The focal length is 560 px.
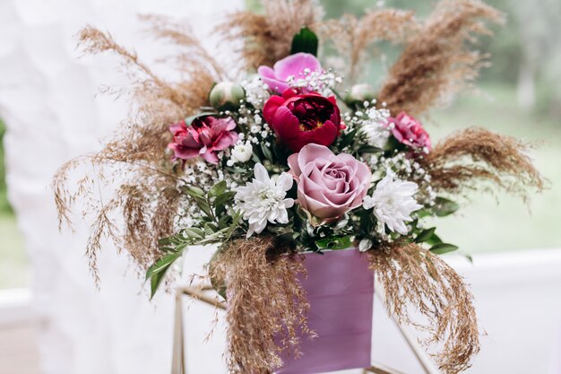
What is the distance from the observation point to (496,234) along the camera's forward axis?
6.37ft

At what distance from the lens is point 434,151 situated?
84 centimetres

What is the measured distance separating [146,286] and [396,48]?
0.96 metres

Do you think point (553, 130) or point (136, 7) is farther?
point (553, 130)

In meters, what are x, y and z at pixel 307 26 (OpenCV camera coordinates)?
(0.04, -0.26, 0.91)

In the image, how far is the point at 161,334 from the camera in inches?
51.1

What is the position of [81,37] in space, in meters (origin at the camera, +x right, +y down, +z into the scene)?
(-0.28, -0.21, 0.79)

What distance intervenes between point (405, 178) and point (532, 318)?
39.9 inches

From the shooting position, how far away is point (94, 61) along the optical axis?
1.15m

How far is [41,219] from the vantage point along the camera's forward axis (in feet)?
4.16

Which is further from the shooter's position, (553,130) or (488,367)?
(553,130)

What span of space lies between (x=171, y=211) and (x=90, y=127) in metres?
0.54

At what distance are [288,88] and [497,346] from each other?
97 cm

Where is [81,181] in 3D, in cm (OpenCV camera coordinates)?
(-24, -1, 68)

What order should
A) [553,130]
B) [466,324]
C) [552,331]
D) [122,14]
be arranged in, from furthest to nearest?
[553,130] > [552,331] > [122,14] > [466,324]

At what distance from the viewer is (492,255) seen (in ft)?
5.82

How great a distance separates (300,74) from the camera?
771 millimetres

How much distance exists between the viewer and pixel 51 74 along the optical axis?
3.83 feet

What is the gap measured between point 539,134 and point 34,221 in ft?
5.20

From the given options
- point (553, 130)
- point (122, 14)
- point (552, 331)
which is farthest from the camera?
point (553, 130)

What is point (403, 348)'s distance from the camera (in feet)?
4.42

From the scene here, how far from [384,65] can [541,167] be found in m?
1.26

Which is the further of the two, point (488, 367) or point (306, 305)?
point (488, 367)
